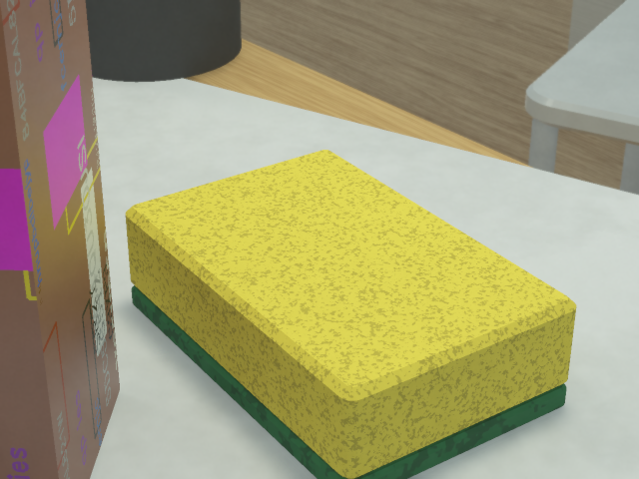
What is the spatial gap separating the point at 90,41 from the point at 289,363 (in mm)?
245

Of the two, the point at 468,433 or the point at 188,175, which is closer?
the point at 468,433

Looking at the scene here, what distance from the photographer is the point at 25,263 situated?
0.231 m

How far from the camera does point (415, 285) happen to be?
29.9 cm

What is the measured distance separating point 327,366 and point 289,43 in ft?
8.304

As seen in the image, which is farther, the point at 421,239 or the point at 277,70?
the point at 277,70

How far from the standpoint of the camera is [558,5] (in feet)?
9.799

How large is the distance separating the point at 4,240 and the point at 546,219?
207 millimetres

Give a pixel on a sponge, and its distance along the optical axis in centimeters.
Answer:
(348, 316), 28.7 centimeters

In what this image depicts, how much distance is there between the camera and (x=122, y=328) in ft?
1.108

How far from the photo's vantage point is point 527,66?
264.6 cm

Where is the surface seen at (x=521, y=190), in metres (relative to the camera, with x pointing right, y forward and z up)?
(0.065, 0.410, 0.016)

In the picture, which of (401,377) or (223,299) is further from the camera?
(223,299)

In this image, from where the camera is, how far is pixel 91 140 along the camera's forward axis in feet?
0.898

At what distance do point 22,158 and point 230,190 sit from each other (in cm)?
12.3

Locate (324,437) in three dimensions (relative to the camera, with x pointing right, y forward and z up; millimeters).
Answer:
(1, 274, -43)

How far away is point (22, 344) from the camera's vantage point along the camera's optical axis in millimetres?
240

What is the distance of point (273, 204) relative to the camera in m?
0.335
